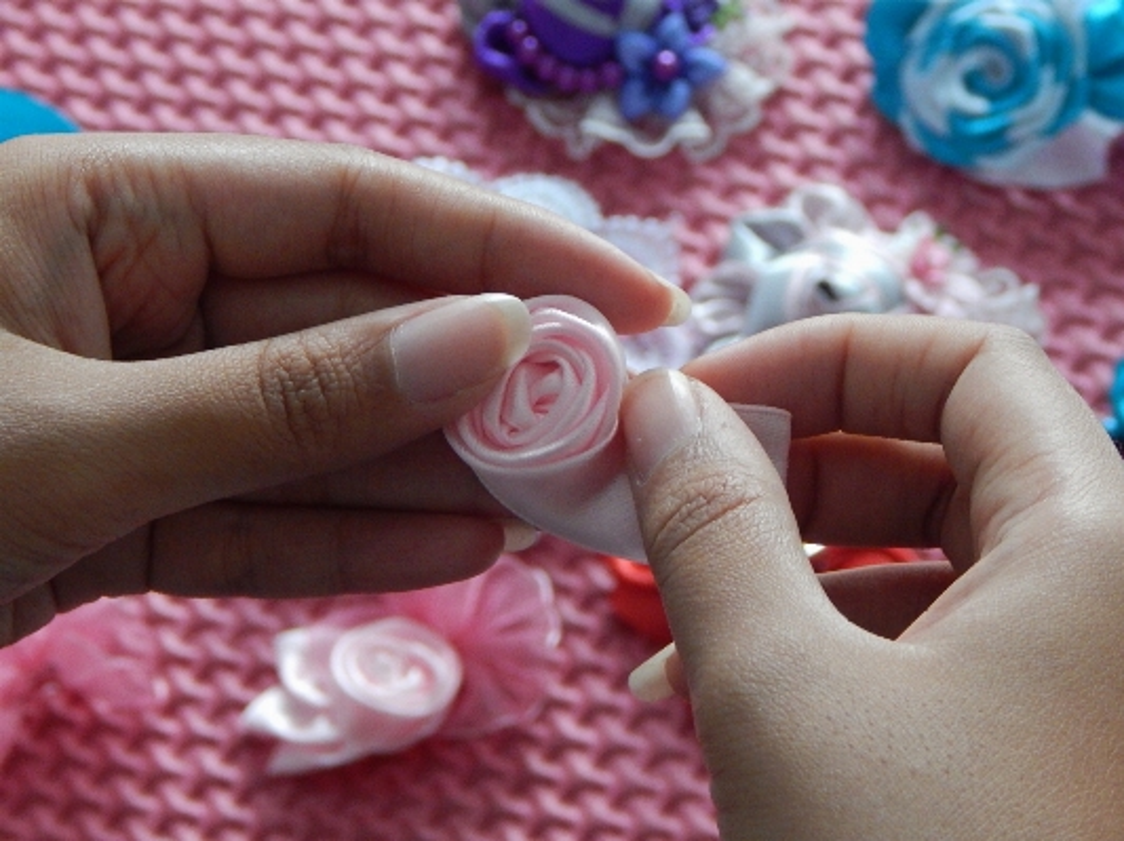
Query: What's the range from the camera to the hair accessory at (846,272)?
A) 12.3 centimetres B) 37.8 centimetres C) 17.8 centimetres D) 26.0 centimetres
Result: B
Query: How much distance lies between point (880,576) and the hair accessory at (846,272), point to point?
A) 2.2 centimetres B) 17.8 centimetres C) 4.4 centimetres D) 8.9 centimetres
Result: D
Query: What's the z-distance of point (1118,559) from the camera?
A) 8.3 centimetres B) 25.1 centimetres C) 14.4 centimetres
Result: B
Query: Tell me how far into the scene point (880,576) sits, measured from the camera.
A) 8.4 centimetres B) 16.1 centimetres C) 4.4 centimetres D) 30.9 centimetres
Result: D
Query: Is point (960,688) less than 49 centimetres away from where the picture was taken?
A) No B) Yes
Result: B
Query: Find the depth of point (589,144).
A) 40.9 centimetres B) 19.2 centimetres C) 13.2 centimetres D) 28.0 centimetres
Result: A
